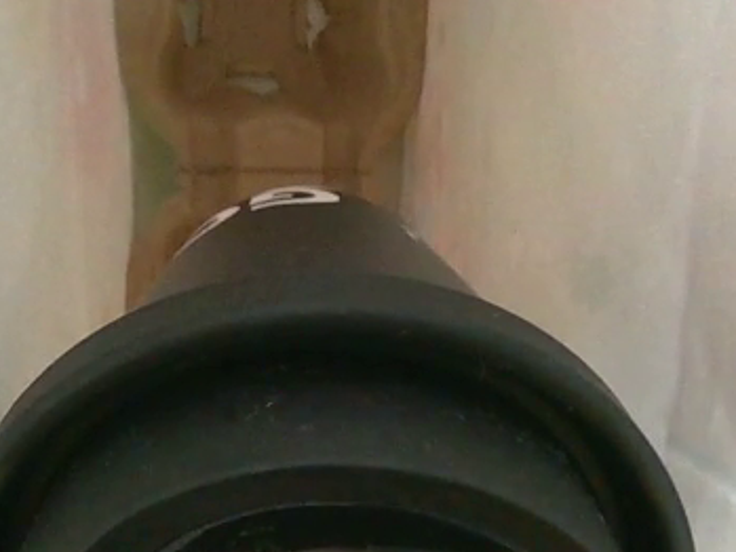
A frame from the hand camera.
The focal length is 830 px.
- Please report the distance between the lens and the takeout coffee at (317, 513). Roughly is fine.
- 3 inches
- Please report the distance between the lens and the brown cardboard cup carrier at (264, 26). Roughly is fine.
- 12 inches
- Please report the distance between the lens and the point at (368, 291). Roughly is fine.
- 3 inches
